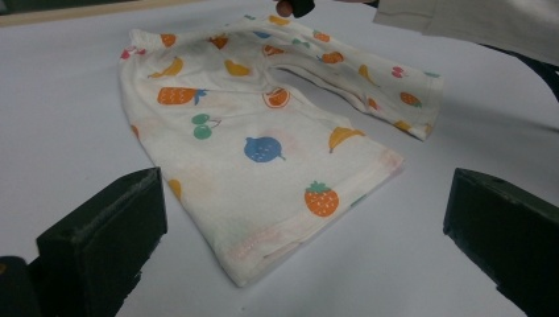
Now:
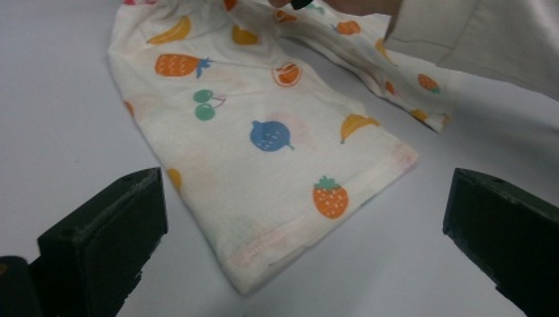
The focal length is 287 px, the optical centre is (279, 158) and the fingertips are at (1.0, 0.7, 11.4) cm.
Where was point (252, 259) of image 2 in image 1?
[247, 253]
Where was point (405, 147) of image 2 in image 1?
[390, 152]
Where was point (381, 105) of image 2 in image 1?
[366, 119]
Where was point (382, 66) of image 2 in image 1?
[365, 87]
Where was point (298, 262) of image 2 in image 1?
[293, 257]
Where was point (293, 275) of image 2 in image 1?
[288, 269]
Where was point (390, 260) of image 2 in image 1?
[384, 254]
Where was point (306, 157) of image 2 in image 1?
[297, 166]
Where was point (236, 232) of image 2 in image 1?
[232, 231]
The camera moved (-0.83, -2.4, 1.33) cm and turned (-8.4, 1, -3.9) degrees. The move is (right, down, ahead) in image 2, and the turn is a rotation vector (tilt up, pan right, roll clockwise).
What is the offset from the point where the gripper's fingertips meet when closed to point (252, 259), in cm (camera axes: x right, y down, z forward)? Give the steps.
Same point in image 1: (247, 253)
Lens distortion: small
Corrected for the turn = (247, 253) rotated by (8.4, -1, 3.9) degrees = (238, 206)
Parallax in y = 206 - 259 = -53 px
Pixels from centre = 206 - 158 = 48 px
Depth = (focal length * move down - pixels from centre * move ahead) / parallax = (287 * (-2.4) - 48 * 1.33) / (-53) = (-688.8 - 63.84) / (-53) = -752.64 / (-53) = 14.2 cm
Right of the camera = (x - centre x) * depth / focal length = (252 - 279) * 14.2 / 287 = -1.3 cm
Down from the camera = (y - centre y) * depth / focal length = (259 - 158) * 14.2 / 287 = 5.0 cm
From the fingertips = (right, down, depth) - fingertips = (-1.3, 5.0, 14.2) - (1.0, 0.7, 11.4) = (-2.3, 4.3, 2.8) cm
Between the fingers? no
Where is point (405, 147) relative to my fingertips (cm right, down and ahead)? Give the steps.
Same point in image 1: (390, 152)
Lens distortion: small
Corrected for the turn = (390, 152) rotated by (8.4, -1, 3.9) degrees = (387, 117)
Parallax in y = 117 - 147 = -30 px
Pixels from centre = 117 - 158 = -41 px
Depth = (focal length * move down - pixels from centre * move ahead) / parallax = (287 * (-2.4) - (-41) * 1.33) / (-30) = (-688.8 - (-54.53)) / (-30) = -634.27 / (-30) = 21.1 cm
Right of the camera = (x - centre x) * depth / focal length = (405 - 279) * 21.1 / 287 = 9.3 cm
Down from the camera = (y - centre y) * depth / focal length = (147 - 158) * 21.1 / 287 = -0.8 cm
From the fingertips = (right, down, depth) - fingertips = (9.3, -0.8, 21.1) - (1.0, 0.7, 11.4) = (8.3, -1.5, 9.7) cm
Between the fingers? no
